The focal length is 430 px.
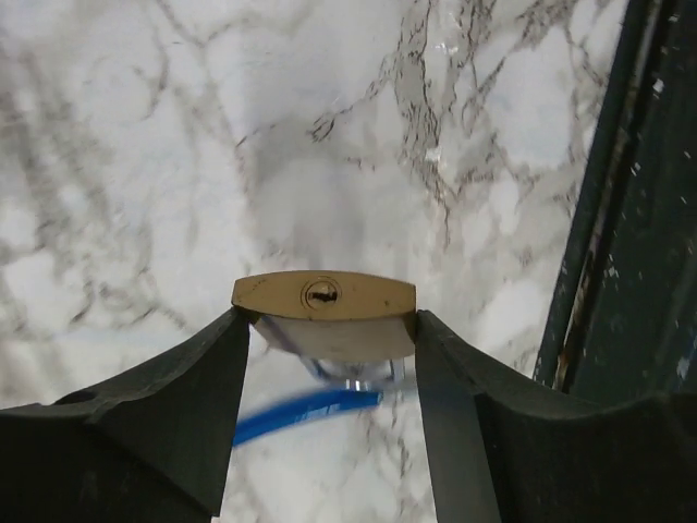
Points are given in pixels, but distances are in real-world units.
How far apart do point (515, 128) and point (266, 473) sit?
23.5 centimetres

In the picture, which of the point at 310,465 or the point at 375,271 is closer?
the point at 375,271

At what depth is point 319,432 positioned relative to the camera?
0.247 metres

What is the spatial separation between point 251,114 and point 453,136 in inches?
3.52

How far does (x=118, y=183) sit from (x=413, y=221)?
5.36 inches

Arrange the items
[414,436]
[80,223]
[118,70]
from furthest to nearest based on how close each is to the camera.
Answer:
1. [414,436]
2. [80,223]
3. [118,70]

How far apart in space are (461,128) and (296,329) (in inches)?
4.63

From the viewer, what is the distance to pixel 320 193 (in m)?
0.197

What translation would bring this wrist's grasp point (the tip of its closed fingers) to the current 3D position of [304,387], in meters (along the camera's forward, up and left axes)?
(0.086, -0.048, 0.020)

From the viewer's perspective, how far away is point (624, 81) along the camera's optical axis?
7.34 inches

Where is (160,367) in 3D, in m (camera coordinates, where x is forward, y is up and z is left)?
(0.092, -0.022, 0.041)

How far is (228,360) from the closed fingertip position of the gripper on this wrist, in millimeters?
43

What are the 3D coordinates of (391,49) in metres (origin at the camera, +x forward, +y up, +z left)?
(0.176, 0.090, -0.017)

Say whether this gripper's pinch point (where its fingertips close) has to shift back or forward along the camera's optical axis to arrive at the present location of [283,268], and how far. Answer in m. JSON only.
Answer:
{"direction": "forward", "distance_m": 0.060}

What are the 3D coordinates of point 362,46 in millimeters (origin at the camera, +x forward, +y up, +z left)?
(175, 91, -4)

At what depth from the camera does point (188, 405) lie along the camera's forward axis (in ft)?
0.289

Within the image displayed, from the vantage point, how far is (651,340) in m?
0.236

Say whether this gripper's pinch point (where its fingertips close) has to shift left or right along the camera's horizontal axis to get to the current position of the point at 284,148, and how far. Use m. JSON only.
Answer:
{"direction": "left", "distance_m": 0.023}

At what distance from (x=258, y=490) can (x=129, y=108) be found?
0.224 m

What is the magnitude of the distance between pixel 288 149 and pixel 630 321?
203 millimetres

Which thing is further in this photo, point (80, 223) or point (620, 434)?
point (80, 223)

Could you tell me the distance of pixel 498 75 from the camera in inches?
7.16

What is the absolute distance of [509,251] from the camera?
0.694ft

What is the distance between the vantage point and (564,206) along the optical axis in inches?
8.06

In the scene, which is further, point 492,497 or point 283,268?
point 283,268

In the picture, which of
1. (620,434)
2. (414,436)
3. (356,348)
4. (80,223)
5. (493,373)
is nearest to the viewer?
(620,434)

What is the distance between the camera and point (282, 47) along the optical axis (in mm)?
174
